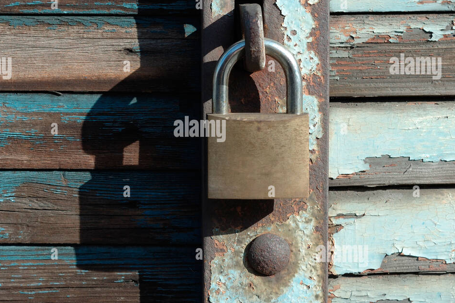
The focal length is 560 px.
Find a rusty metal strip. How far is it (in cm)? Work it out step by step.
Location: (253, 36)
Opposite edges: (250, 3), (255, 71)
Size in pixels = √((255 - 250)² + (71 - 3)²) = 68 px
Physical size ≈ 3.2 cm
Distance from the camera = focal length × physical size / size in pixels = 560 × 3.2 / 68 = 26.4 cm
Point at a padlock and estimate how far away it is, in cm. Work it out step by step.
Location: (258, 138)
Opposite edges: (258, 199), (266, 38)
Size in pixels = √((266 - 258)² + (199 - 38)²) = 161 px
Physical size ≈ 7.6 cm
Distance from the camera = focal length × physical size / size in pixels = 560 × 7.6 / 161 = 26.4 cm
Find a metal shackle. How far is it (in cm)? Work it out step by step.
Location: (272, 52)
Opposite edges: (213, 75), (301, 74)
Size in pixels = √((301 - 213)² + (75 - 74)²) = 88 px
Physical size ≈ 4.3 cm
Distance from the camera = focal length × physical size / size in pixels = 560 × 4.3 / 88 = 27.4 cm
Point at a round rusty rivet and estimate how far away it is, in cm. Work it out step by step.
Location: (268, 254)
Opposite edges: (249, 263), (288, 244)
Size in pixels = √((288 - 249)² + (263 - 244)²) = 43 px
Physical size ≈ 2.3 cm
Distance from the camera = focal length × physical size / size in pixels = 560 × 2.3 / 43 = 30.0 cm
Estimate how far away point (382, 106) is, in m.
0.326
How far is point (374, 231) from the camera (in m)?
0.329
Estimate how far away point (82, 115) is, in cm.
32.9
